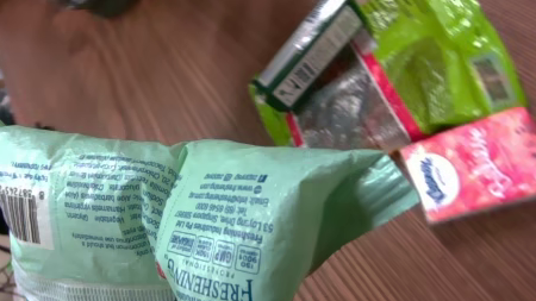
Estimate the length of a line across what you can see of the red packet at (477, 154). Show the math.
Physical span ≈ 5.2 cm
Opposite edges: (467, 125), (495, 206)
Span in the image = √((495 − 467)² + (206 − 125)²) = 86 px
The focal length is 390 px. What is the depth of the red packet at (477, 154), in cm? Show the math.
Depth = focal length × physical span ÷ span in the image = 390 × 5.2 ÷ 86 = 23.6 cm
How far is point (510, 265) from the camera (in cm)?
23.4
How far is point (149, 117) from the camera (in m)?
0.44
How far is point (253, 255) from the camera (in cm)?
7.1
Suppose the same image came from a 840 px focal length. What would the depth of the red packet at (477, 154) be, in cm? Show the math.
Depth = focal length × physical span ÷ span in the image = 840 × 5.2 ÷ 86 = 50.8 cm
